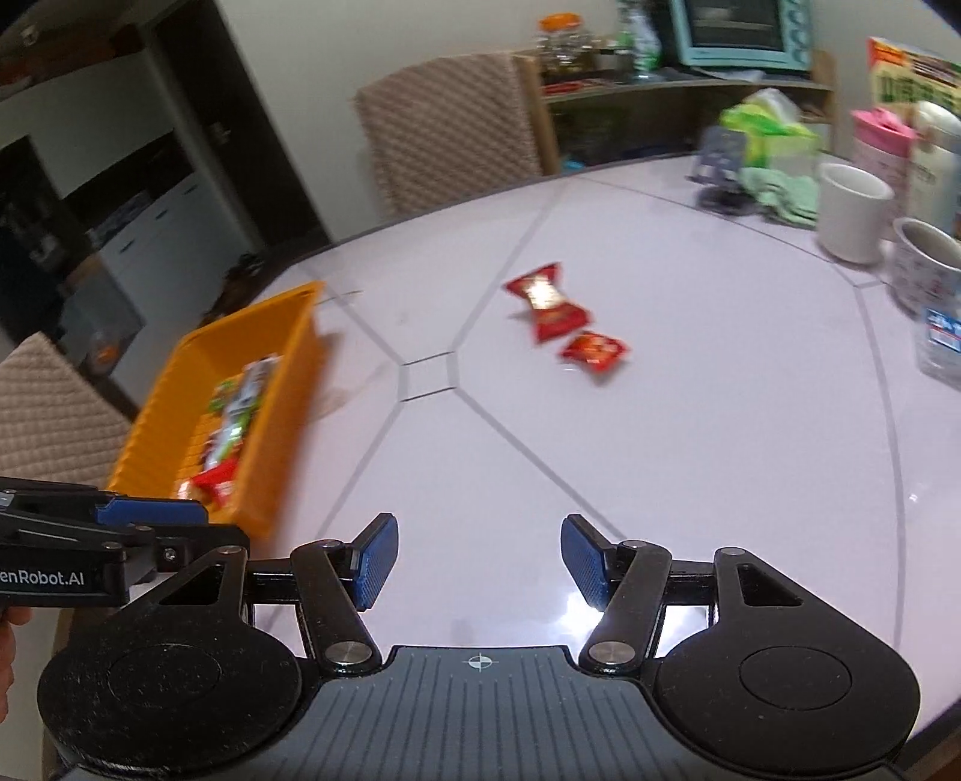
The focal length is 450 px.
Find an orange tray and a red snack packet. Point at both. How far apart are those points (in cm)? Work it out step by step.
Orange tray: at (175, 424), depth ≈ 40.5 cm
Red snack packet: at (599, 351), depth ≈ 31.6 cm
Difference in the image plane ≈ 42.0 cm
Depth difference = 40.5 - 31.6 = 8.9 cm
Total distance = sqrt(difference in the image plane^2 + depth difference^2) = sqrt(42.0^2 + 8.9^2) = 42.9 cm
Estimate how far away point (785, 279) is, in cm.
33.8
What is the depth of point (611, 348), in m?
0.319
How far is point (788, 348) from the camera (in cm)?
29.0
